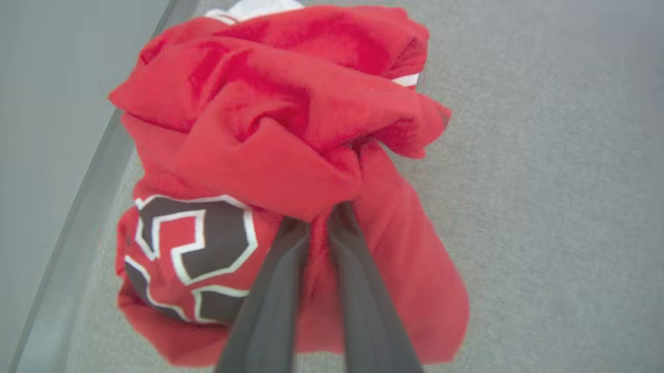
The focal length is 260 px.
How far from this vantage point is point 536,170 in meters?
0.192

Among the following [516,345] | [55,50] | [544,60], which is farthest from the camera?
[55,50]

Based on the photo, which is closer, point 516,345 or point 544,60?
point 516,345

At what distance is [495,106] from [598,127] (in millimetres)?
96

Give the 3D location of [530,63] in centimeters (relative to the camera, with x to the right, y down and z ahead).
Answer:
(17.1, -9.7, 20.8)

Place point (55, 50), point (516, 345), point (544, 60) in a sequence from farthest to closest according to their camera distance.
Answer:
1. point (55, 50)
2. point (544, 60)
3. point (516, 345)

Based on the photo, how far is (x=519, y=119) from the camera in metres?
0.198

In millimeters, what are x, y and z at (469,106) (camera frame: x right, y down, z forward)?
(110, -56, 198)

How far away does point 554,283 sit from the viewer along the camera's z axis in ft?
0.598

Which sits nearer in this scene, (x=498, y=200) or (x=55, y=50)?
(x=498, y=200)

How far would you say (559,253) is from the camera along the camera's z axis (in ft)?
0.607

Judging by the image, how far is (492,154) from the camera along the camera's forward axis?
0.192m

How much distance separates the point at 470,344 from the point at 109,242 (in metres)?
0.289

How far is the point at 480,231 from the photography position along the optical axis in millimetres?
185

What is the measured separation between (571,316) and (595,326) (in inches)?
0.93

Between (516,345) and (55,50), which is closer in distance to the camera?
(516,345)

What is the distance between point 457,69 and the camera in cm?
20.2

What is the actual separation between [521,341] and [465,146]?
14.9 centimetres

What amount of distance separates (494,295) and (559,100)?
0.168 metres

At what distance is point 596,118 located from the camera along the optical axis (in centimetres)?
20.4

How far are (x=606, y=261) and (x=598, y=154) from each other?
8.6 centimetres

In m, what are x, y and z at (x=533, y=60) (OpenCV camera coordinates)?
(0.173, -0.101, 0.209)

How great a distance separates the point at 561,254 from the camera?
0.185 m
